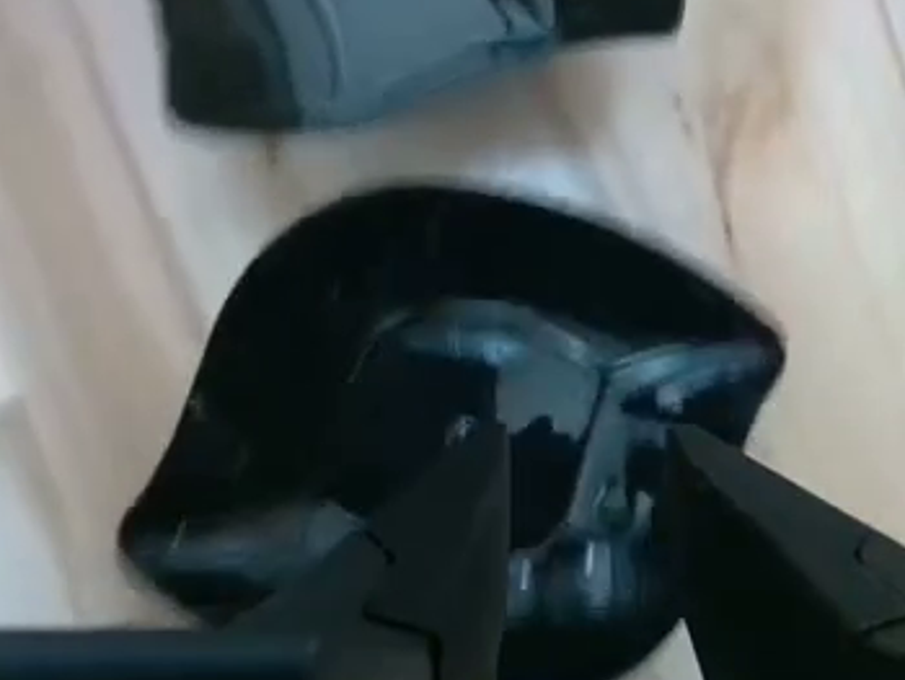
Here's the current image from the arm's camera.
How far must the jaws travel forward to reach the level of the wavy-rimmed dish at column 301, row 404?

2.6 cm

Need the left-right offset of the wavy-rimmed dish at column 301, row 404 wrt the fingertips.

left: 4.4 cm

